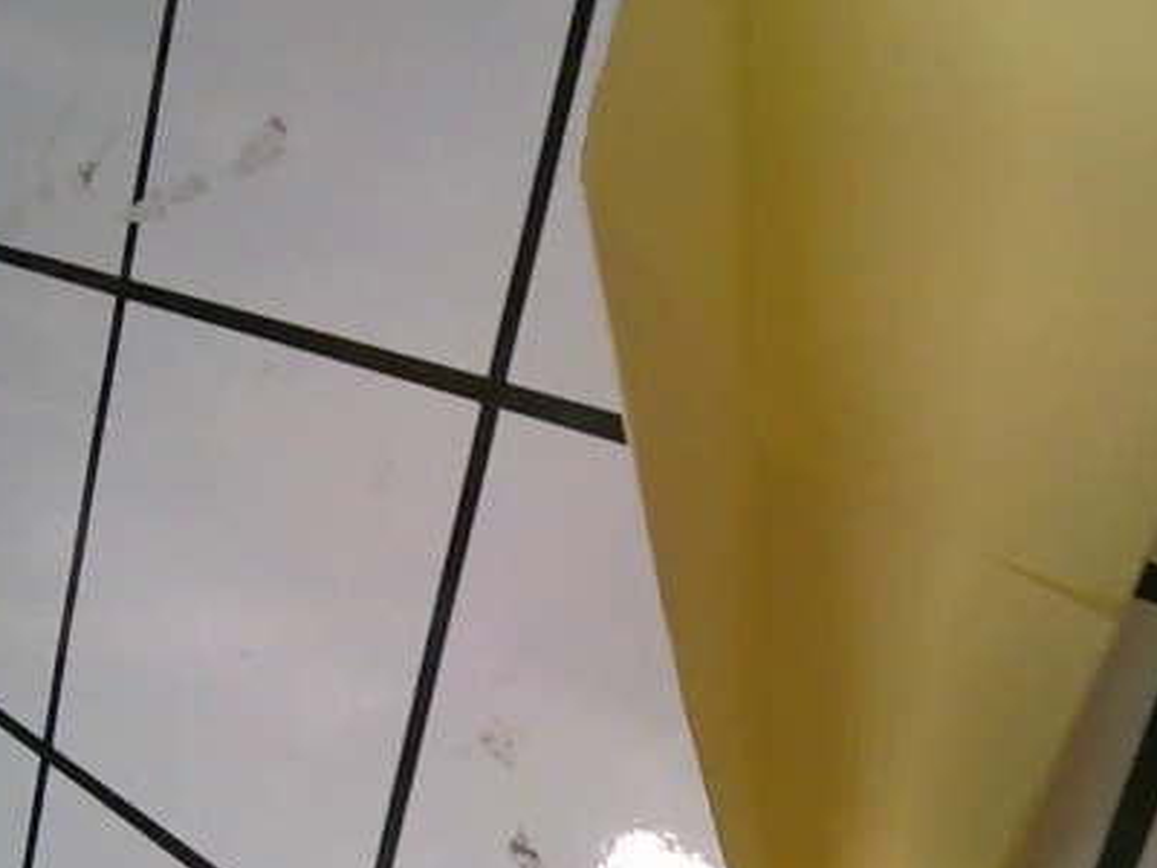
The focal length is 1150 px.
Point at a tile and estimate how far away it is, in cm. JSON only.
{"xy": [279, 490], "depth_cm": 20.1}
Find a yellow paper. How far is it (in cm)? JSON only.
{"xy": [953, 154], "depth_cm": 13.0}
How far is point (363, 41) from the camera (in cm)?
18.7
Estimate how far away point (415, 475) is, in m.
0.182
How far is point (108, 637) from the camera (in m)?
0.232
